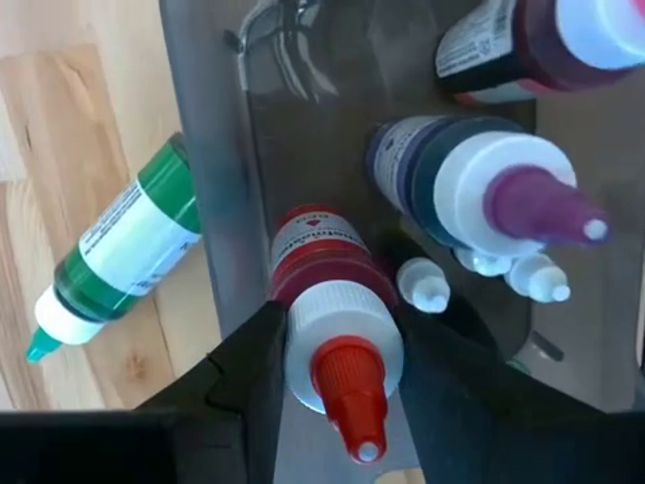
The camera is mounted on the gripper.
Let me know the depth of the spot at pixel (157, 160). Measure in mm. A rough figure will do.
Approx. 165 mm
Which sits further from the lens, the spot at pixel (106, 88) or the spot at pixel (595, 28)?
The spot at pixel (106, 88)
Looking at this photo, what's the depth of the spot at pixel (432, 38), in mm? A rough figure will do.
Approx. 177 mm
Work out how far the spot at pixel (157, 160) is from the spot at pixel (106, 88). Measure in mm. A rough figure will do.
Approx. 43 mm
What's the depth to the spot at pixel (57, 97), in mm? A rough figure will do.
Approx. 175 mm
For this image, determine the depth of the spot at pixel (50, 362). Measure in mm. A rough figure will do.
Approx. 206 mm
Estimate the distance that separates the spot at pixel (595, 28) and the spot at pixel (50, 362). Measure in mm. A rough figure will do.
Approx. 247 mm
